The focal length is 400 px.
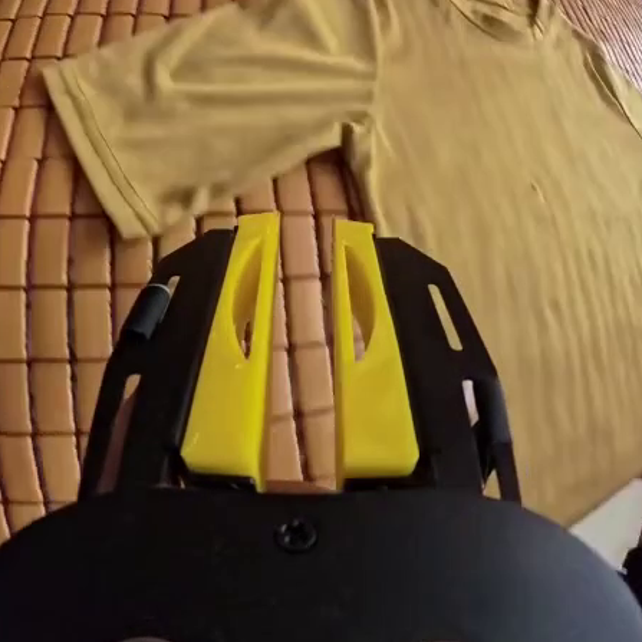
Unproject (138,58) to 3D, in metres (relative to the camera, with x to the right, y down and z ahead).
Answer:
(-0.128, -0.173, 0.219)

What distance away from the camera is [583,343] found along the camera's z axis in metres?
0.326

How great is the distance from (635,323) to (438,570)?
0.441 metres

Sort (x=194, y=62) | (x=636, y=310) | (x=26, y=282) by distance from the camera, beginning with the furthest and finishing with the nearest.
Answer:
(x=636, y=310) > (x=194, y=62) > (x=26, y=282)

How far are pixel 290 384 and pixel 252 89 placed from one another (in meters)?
0.196

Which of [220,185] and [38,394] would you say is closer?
[38,394]

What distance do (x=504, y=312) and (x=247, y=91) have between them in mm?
251

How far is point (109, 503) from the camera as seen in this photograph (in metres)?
0.055

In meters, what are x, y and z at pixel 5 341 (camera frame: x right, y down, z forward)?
(-0.174, 0.022, 0.188)

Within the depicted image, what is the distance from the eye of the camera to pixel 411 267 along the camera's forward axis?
0.332 feet

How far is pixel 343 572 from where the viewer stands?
0.052 meters

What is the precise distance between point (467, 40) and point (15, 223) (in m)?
0.421

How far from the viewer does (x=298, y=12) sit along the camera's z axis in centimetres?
25.8

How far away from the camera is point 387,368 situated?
0.082 m

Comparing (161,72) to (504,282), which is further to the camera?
(504,282)

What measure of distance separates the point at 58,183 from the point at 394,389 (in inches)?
8.99

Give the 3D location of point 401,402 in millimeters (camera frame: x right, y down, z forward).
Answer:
(15, 16, 77)

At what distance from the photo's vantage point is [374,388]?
7.9cm

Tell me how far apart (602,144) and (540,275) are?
232mm

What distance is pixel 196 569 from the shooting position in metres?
0.050

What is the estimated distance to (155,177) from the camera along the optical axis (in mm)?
220

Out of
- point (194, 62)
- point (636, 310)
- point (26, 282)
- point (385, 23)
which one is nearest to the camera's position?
point (26, 282)

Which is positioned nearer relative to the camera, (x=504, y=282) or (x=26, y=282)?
(x=26, y=282)
